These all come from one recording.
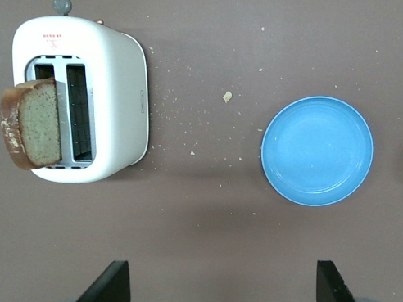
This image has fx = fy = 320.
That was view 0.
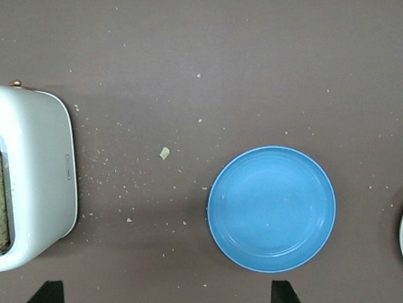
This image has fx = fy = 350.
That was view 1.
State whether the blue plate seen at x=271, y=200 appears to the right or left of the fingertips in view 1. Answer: right
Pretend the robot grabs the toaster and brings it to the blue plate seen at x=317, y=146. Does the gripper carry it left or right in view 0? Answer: right
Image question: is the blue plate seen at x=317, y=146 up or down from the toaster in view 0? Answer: down
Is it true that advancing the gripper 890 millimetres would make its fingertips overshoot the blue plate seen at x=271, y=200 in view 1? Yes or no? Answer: yes
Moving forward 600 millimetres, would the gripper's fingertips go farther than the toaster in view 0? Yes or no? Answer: yes
